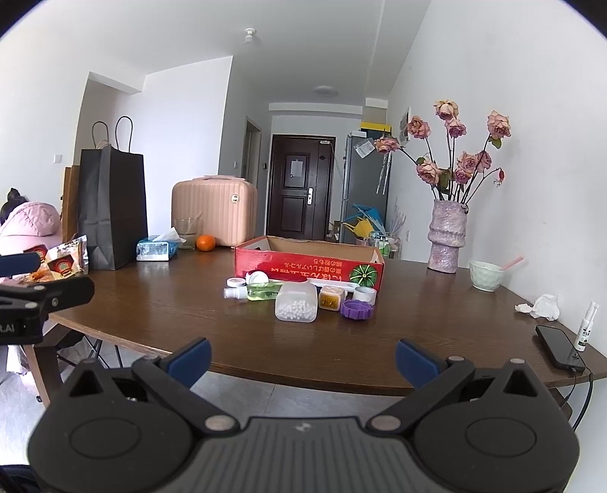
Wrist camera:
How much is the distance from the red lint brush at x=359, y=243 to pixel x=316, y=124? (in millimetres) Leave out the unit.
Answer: no red lint brush in view
Okay, pixel x=195, y=217 versus the purple lid: which one's closer to the camera?
Answer: purple lid
